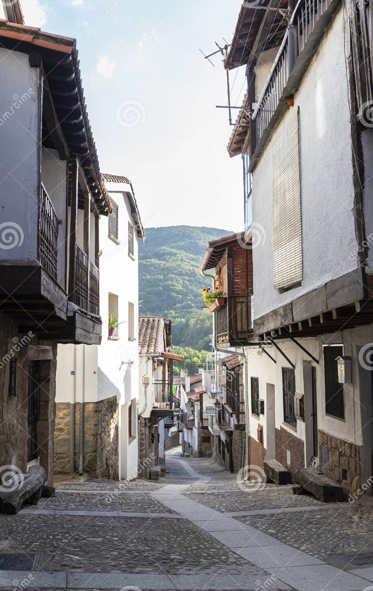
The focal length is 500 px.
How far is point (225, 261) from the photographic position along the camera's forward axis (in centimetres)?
1533

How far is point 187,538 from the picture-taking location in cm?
572

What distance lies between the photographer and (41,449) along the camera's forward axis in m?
9.40

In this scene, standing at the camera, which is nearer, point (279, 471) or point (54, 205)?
point (54, 205)

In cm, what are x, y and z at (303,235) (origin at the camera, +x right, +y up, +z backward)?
(157, 81, -674)

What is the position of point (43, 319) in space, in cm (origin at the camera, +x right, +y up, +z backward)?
(-204, -34, -713)

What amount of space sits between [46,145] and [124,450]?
1084 centimetres

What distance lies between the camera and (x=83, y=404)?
1167cm

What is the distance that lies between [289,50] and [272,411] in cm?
917

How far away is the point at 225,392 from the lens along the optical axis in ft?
73.7

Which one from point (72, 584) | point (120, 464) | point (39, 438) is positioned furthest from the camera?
point (120, 464)

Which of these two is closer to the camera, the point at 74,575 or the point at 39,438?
the point at 74,575

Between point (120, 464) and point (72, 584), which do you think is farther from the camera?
point (120, 464)

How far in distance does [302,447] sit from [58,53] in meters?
8.26

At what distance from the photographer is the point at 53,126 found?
21.9 ft

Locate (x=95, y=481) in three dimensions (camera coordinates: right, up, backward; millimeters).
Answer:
(-2046, -4190, -11199)

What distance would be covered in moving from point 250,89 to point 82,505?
9.50 m

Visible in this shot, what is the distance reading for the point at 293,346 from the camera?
10996 mm

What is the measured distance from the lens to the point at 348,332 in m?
7.81

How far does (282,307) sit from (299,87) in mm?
3116

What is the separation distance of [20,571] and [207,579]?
59.3 inches

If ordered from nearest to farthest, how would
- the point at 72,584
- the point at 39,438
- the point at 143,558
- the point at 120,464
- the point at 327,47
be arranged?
the point at 72,584
the point at 143,558
the point at 327,47
the point at 39,438
the point at 120,464

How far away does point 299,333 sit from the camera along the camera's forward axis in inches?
357
